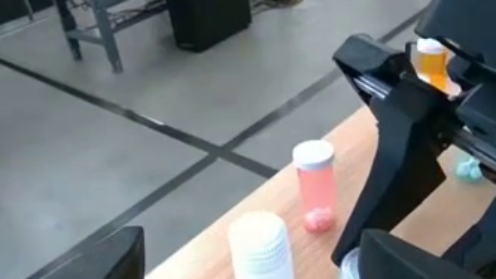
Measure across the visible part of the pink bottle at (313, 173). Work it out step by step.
Actual size ≈ 6.4 cm
Opposite edges: (311, 140), (318, 231)
Size in the image = √((318 − 311)² + (231 − 140)²) = 91 px
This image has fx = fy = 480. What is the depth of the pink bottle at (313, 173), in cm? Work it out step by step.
Distance from the camera = focal length × actual size / size in the image = 480 × 6.4 / 91 = 33.8 cm
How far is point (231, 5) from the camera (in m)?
3.537
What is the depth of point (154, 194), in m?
2.140
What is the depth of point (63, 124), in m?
2.924
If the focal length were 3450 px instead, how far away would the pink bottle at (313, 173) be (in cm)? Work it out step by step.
Distance from the camera = focal length × actual size / size in the image = 3450 × 6.4 / 91 = 242.6 cm
